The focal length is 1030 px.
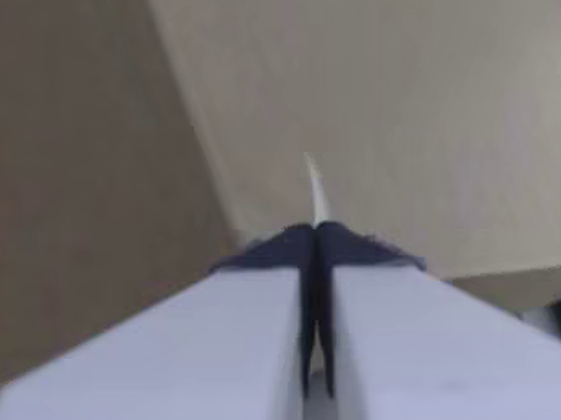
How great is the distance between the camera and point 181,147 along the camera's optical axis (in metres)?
0.188

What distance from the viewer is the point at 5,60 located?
0.685 ft

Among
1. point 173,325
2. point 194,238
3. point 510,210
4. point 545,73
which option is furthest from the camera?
point 545,73

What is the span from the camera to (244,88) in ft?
0.677

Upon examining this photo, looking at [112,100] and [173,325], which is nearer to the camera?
[173,325]

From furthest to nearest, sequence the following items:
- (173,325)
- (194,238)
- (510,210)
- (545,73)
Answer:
(545,73) > (510,210) > (194,238) > (173,325)

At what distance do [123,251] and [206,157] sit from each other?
0.024m

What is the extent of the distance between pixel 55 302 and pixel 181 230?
0.033m

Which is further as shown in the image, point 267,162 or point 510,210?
point 510,210

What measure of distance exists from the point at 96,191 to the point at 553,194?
0.202 meters

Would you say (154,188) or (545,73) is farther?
(545,73)

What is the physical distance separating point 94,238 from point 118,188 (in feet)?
0.036

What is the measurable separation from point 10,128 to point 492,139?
16.4 cm

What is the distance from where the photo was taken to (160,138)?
19.0 cm

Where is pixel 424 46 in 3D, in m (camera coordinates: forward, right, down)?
(0.303, 0.042, -0.049)

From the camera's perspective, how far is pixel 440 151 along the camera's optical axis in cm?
28.1

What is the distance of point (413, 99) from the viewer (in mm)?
279

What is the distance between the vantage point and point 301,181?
8.23 inches

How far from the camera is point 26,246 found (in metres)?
0.206

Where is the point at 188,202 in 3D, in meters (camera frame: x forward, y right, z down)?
(0.186, -0.016, -0.001)

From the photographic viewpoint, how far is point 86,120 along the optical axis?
198mm

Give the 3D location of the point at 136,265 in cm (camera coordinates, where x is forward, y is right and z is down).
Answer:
(19.1, -2.6, 1.0)

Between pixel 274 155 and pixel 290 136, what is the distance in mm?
11
